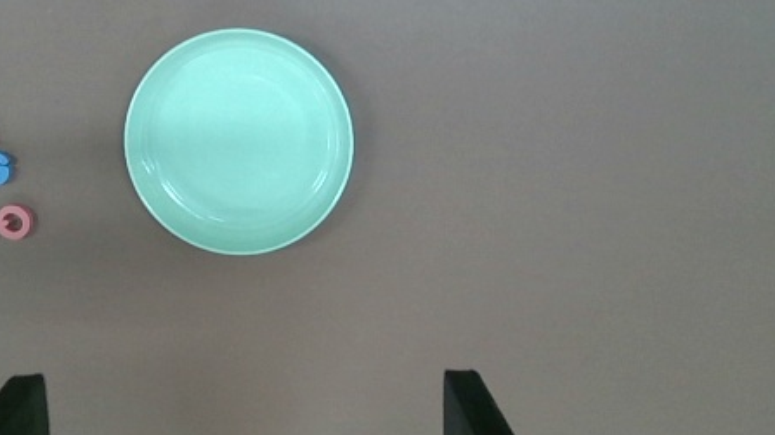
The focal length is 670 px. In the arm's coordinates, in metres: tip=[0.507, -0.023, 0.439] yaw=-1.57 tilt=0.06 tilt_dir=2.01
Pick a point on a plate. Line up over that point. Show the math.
Plate: pixel (238, 127)
Spot straight below the gripper: (297, 138)
Error right in the picture ≈ -0.052 m
Error up in the picture ≈ 0.010 m
Picture right, in the arm's axes = (cos(yaw), sin(yaw)) = (cos(-1.57), sin(-1.57)) = (0.001, -1.000)
Picture up, in the arm's axes = (-sin(yaw), cos(yaw)) = (1.000, 0.001)
Move = error right × picture right + error up × picture up = -0.052 × (0.001, -1.000) + 0.010 × (1.000, 0.001) = (0.010, 0.052) m
Goal = tip + move = (0.507, -0.023) + (0.010, 0.052) = (0.517, 0.029) m
Distance to move = √(0.010² + 0.052²) = 0.053 m
Lined up already (within 0.02 m)? 0.053 ≥ 0.02, so no
